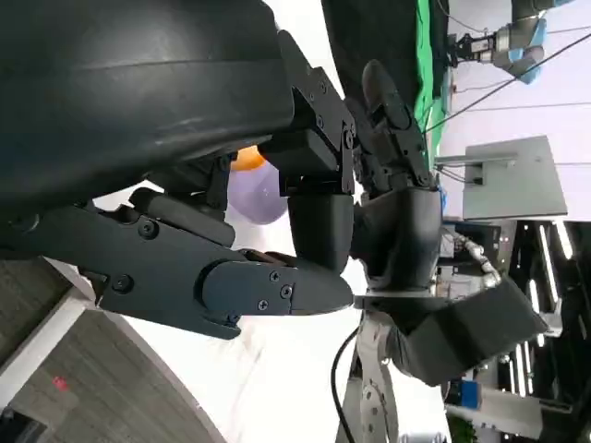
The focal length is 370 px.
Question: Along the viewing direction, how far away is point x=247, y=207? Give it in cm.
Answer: 29.5

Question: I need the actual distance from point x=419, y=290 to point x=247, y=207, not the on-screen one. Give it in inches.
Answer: 5.7

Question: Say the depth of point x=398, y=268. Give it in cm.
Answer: 25.5

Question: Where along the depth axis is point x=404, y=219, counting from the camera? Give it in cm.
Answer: 24.3

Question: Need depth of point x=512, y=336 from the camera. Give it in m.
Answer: 0.197

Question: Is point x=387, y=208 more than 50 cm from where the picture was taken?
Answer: no

